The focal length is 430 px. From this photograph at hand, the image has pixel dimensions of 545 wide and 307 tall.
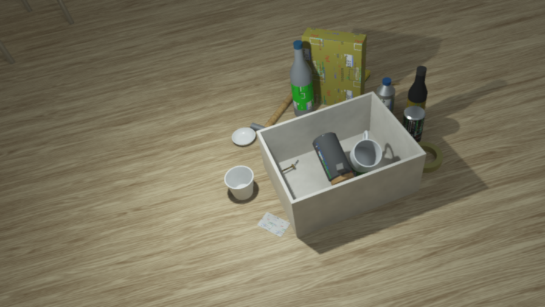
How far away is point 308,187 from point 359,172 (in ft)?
0.541

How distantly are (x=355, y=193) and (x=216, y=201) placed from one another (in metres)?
0.451

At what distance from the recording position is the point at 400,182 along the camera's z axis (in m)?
1.227

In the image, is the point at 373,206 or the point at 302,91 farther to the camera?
the point at 302,91

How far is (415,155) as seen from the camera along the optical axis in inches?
46.19

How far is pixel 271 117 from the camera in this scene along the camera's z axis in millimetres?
1565

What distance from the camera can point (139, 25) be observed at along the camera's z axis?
7.189 ft

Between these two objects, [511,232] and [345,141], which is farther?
[345,141]

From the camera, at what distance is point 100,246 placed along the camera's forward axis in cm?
130.8

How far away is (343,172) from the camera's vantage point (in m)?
1.235

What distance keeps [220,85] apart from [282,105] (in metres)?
0.324

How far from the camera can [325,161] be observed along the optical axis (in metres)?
1.274

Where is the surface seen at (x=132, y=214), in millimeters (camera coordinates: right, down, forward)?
(-453, 197, 1375)

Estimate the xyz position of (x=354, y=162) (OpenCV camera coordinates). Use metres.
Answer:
(0.246, 0.026, 1.272)

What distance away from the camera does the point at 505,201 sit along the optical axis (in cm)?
123.5

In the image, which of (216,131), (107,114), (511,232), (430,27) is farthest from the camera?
(430,27)

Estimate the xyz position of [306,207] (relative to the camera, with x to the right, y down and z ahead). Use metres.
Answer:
(0.091, 0.146, 1.151)

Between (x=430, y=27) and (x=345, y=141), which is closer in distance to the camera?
(x=345, y=141)

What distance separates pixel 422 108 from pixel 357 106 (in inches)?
7.97

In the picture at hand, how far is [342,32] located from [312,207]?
61.2 cm

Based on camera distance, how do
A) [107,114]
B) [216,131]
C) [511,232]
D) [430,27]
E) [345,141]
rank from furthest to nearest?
[430,27], [107,114], [216,131], [345,141], [511,232]

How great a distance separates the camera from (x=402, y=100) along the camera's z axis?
157.1cm

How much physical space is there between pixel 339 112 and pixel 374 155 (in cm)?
17.6
